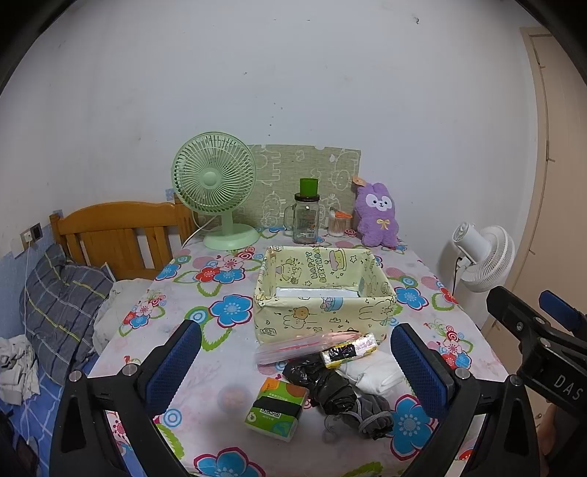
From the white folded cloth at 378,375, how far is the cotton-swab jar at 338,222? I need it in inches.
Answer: 21.1 inches
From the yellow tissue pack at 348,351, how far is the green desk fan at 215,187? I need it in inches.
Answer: 17.6 inches
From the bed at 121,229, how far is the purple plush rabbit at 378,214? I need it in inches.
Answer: 38.2 inches
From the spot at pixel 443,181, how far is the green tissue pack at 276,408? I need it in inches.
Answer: 36.0 inches
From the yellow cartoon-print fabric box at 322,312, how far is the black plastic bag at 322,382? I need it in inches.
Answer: 3.6 inches
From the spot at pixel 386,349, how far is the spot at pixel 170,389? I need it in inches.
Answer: 13.2 inches
